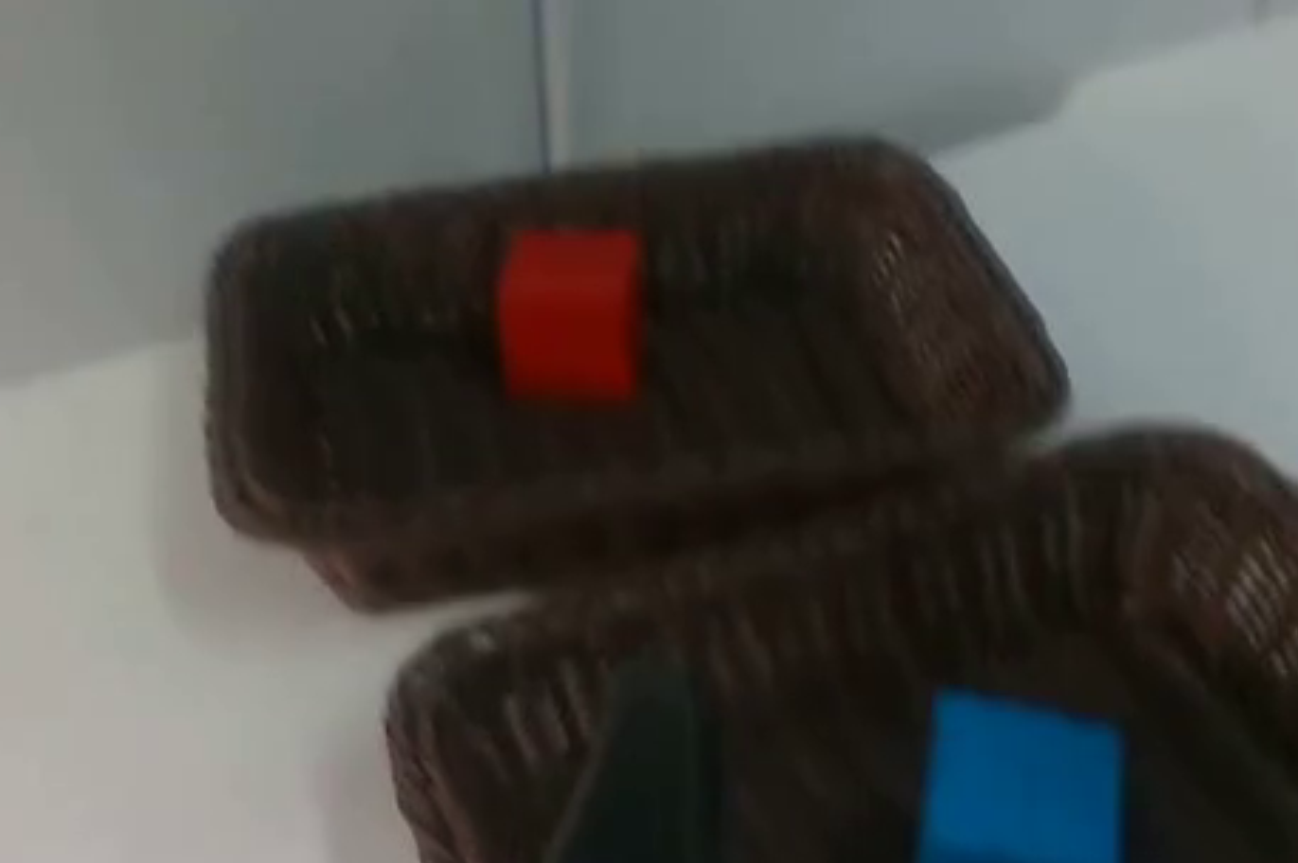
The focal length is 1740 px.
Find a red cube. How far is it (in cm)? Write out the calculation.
Position in the image: (572, 310)
Edge pixels: (570, 231), (570, 401)
Size in the image = 401 - 231 = 170 px
Real size ≈ 6.6 cm
Depth = focal length × real size / size in the image = 1740 × 6.6 / 170 = 67.6 cm
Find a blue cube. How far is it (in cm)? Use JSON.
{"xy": [1012, 818], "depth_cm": 46.2}
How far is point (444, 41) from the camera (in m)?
0.71
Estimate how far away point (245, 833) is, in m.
0.55
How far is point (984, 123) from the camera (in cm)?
86.8
